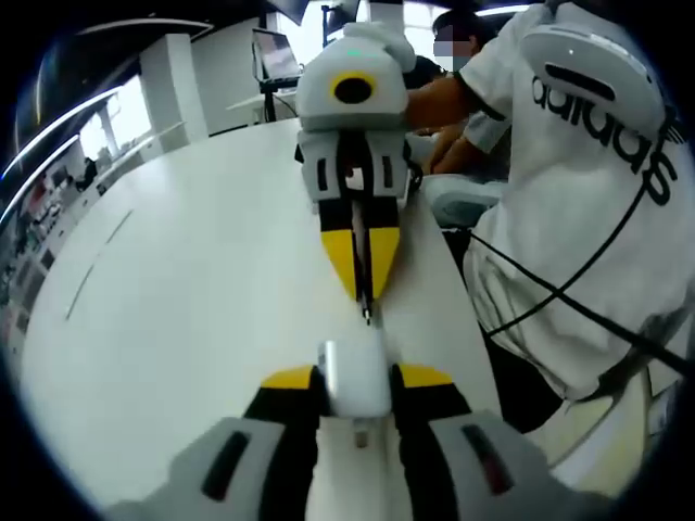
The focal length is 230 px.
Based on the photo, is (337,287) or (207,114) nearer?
(337,287)

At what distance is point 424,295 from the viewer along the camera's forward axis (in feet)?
0.55

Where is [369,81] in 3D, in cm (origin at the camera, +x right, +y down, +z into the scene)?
(1.1, -11.1, 11.1)

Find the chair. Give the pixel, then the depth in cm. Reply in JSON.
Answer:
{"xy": [462, 194], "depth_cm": 42.9}

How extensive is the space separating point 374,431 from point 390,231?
0.419ft

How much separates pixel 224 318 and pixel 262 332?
38mm

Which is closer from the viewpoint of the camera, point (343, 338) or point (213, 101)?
point (343, 338)

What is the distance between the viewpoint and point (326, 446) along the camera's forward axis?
97mm

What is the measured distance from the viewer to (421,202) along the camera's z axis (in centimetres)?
25.3

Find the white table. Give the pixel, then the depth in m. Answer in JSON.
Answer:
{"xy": [185, 282], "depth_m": 0.182}

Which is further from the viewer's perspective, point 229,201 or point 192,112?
point 192,112

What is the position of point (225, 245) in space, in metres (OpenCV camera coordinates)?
(-0.135, -0.014, 0.216)

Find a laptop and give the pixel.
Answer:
(278,52)

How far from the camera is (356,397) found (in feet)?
0.29

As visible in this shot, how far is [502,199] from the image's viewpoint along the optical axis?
12.39 inches

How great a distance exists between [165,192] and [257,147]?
9.16 inches

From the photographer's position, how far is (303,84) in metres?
0.11

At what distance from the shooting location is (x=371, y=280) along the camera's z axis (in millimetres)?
152

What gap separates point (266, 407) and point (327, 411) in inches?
1.25

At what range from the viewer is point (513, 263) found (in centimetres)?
22.6

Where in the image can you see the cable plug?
[367, 316]

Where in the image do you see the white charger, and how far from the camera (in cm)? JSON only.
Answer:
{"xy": [355, 375], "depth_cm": 9.7}
